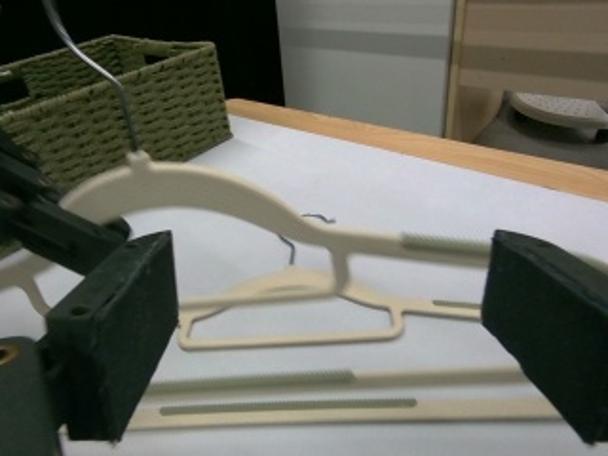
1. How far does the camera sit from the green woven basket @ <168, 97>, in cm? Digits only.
46.8
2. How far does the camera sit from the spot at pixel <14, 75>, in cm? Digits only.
55.1
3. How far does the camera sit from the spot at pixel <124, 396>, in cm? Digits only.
7.5
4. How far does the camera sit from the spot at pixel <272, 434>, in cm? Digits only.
22.5
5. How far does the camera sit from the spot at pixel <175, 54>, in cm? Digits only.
53.4
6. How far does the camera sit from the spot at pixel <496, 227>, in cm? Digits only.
34.7
